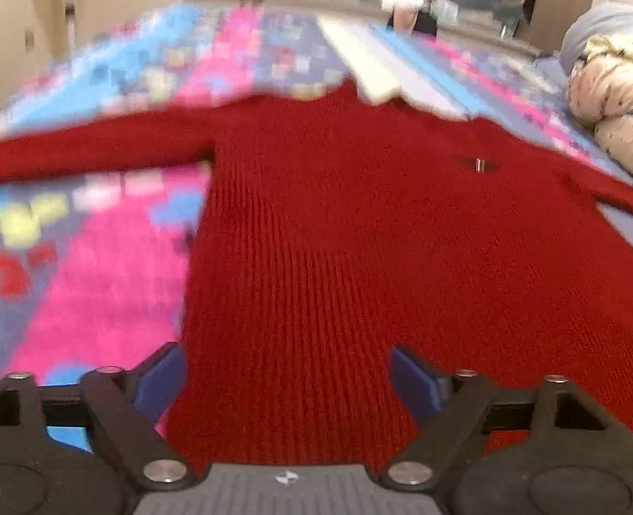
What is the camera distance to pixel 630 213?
1.771ft

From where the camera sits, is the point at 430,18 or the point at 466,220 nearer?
the point at 466,220

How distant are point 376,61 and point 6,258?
0.937 m

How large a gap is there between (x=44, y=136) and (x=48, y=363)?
0.310 metres

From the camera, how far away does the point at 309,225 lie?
33.1 cm

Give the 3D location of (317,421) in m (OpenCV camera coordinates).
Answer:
(0.001, 0.084, 0.202)

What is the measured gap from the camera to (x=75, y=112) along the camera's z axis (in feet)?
1.554

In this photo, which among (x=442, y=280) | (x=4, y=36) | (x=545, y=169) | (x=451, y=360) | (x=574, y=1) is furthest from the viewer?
(x=574, y=1)

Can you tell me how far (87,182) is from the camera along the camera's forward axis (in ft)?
1.149

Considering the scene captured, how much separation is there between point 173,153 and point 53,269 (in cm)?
18.1

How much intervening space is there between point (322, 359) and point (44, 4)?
2.187 metres

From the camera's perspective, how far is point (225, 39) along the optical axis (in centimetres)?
91.3

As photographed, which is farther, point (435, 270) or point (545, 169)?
point (545, 169)

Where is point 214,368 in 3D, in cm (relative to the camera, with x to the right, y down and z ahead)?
(-5.5, 6.0, 21.6)

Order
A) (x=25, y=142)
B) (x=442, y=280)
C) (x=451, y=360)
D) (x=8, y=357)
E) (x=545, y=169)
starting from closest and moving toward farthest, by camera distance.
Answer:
(x=8, y=357)
(x=451, y=360)
(x=442, y=280)
(x=25, y=142)
(x=545, y=169)

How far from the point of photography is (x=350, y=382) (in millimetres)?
224

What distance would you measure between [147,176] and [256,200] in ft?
0.395

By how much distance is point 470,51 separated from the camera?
149.7 cm

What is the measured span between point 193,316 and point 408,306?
14.4cm

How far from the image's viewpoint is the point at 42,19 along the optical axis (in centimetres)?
147.0

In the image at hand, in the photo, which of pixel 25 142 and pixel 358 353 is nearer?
pixel 358 353

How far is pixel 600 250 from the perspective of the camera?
0.391 metres

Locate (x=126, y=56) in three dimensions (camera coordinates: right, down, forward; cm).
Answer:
(-38.1, -40.9, 71.1)
